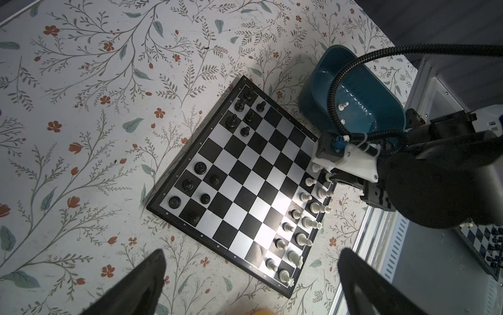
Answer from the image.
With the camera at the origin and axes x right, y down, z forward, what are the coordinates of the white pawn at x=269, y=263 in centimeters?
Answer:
3.1, 17.0, 30.4
